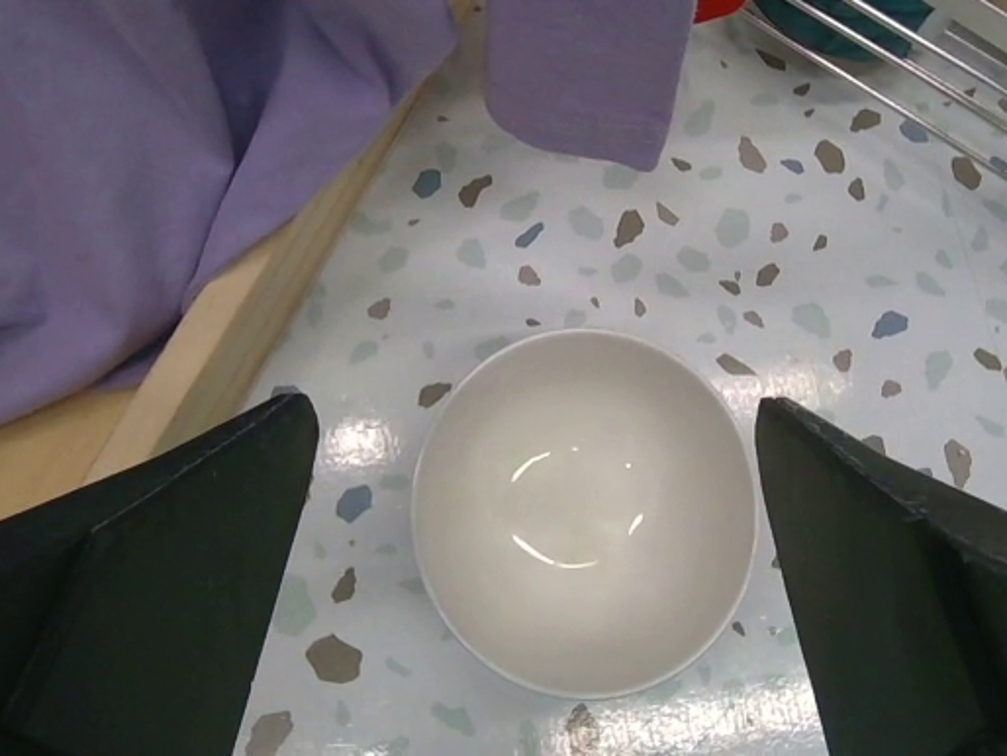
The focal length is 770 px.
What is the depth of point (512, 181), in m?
0.360
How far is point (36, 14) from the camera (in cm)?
23.3
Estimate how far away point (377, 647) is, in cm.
29.0
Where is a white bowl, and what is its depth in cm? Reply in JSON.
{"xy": [584, 490], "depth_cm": 31.6}
